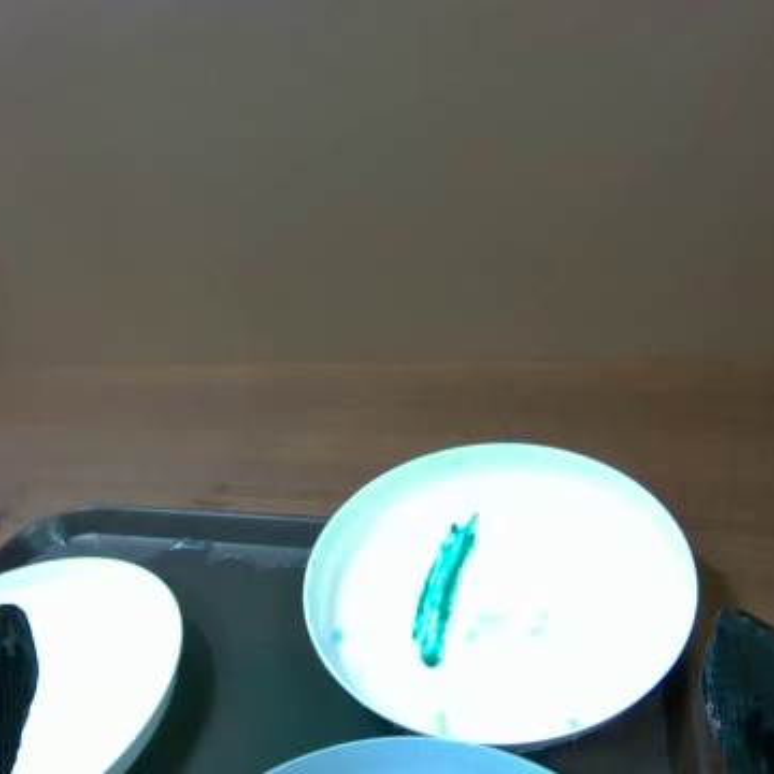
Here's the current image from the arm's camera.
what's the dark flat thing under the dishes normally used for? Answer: It's a tray, normally used for carrying dishes or food.
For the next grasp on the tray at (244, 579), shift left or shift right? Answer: left
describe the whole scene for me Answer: A dark tray sits on a brown wood-look surface, with pale round dishes on it that are partly blown out by overexposure. The dish on the right holds a long, thin green item, and a plain grey-brown area fills the background. Dark gripper tips show at the left and right edges.
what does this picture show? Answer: A gripper camera's view of pale round dishes on a dark tray, one of them holding a long green item.
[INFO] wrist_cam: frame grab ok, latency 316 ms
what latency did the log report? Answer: 316 ms
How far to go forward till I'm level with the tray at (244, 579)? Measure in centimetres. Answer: 24.5 centimeters
